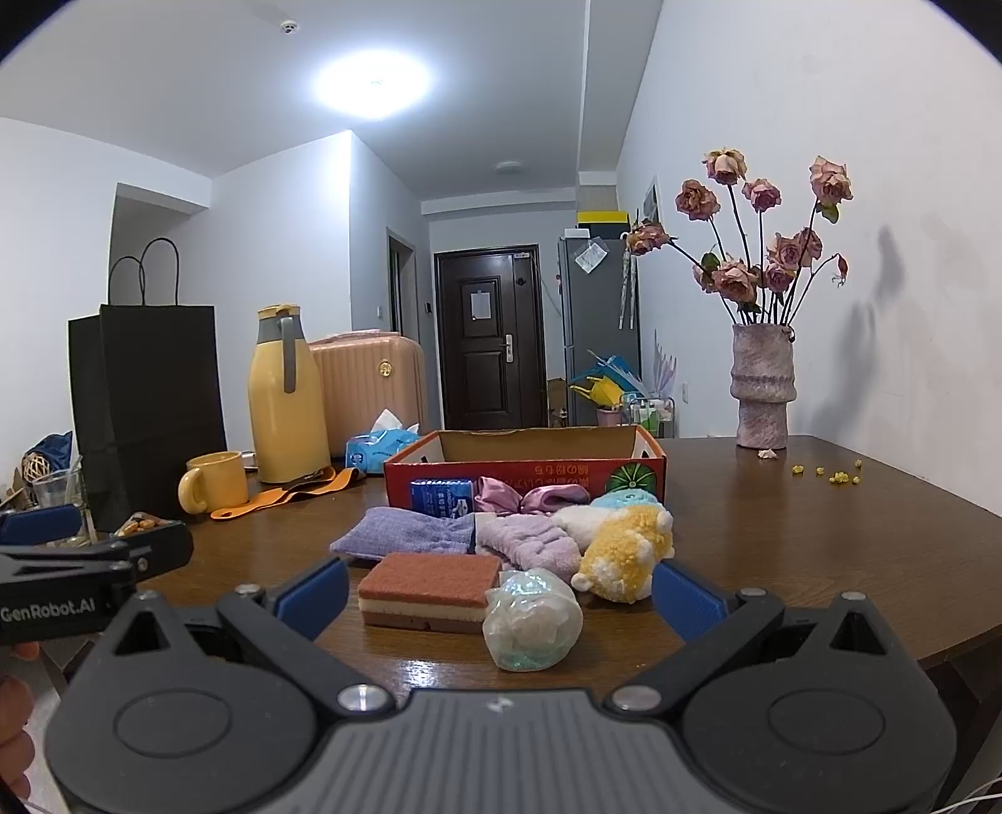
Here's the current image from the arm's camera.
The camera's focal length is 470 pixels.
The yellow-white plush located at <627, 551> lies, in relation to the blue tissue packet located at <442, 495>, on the right side of it in the image.
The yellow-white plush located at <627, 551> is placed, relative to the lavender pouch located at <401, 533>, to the right in this shot.
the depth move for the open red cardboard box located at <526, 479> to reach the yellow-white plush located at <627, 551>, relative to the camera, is closer
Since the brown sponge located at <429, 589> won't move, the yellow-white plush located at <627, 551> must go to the left in the image to meet it.
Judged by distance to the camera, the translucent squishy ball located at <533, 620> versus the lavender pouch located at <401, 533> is closer.
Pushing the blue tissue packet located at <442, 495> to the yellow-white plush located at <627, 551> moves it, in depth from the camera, closer
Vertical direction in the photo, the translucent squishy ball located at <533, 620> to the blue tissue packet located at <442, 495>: up.
